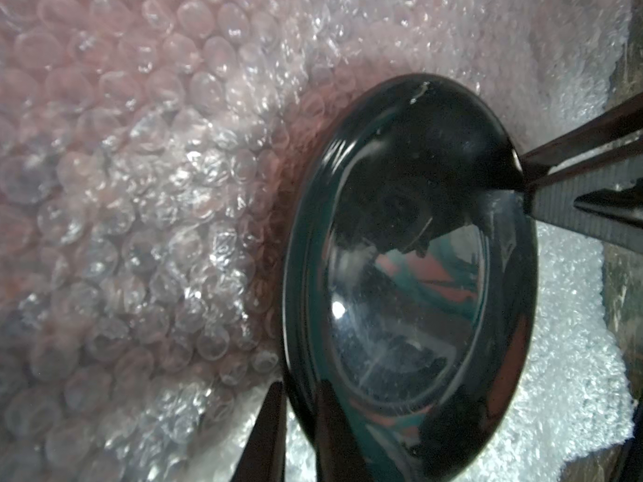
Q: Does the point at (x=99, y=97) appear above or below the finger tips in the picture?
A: The point at (x=99, y=97) appears above the finger tips in the picture.
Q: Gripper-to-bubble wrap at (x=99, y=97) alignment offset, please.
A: Correction is 2.1 in to the left and 3.0 in up.
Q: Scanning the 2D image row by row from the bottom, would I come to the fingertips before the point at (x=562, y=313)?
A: Yes.
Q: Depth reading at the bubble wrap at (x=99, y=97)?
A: The bubble wrap at (x=99, y=97) sits about 3.3 in away.
